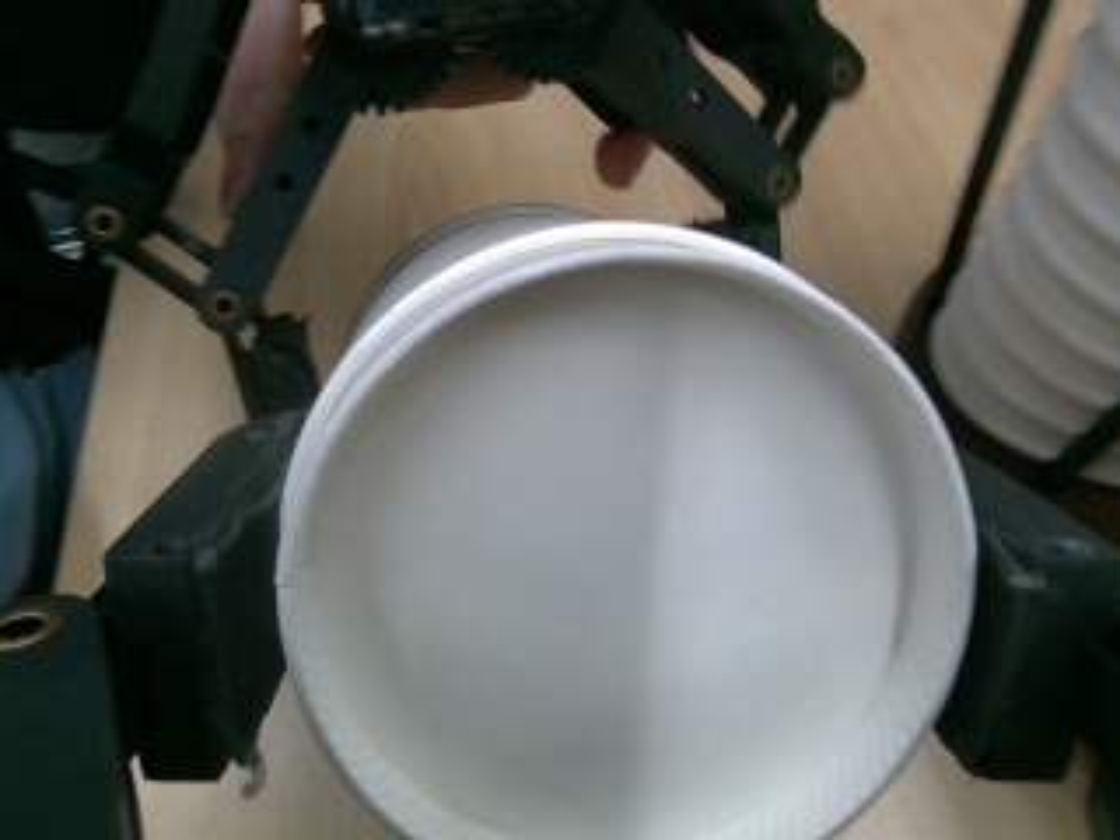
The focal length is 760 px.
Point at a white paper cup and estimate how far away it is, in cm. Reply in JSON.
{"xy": [628, 551], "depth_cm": 7.4}
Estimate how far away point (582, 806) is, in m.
0.08
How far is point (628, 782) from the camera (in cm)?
7.7
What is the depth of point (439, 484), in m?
0.07
